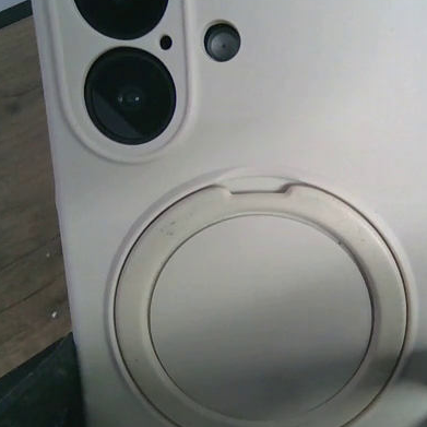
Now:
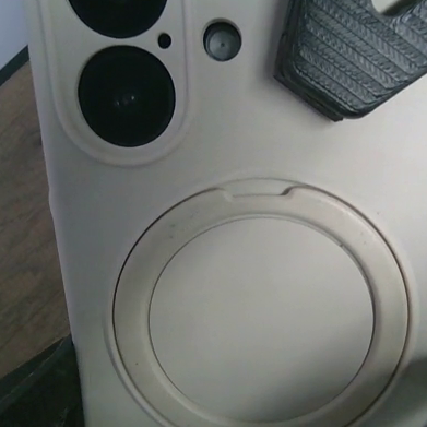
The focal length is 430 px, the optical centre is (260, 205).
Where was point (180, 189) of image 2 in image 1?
moved
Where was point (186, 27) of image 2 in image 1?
moved
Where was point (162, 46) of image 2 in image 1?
moved
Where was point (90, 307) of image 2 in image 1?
moved
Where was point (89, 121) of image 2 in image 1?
moved
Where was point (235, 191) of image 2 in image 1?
moved
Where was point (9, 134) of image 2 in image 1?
out of view
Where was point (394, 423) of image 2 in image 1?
on the gripper
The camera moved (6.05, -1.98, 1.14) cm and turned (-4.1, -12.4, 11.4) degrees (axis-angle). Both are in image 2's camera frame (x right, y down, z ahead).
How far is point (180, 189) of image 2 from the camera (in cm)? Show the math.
Match in image 1: it moved, so can't triangulate
Estimated depth ≈ 7.4 cm
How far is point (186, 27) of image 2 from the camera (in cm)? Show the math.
Match in image 1: it moved, so can't triangulate
Estimated depth ≈ 6.8 cm
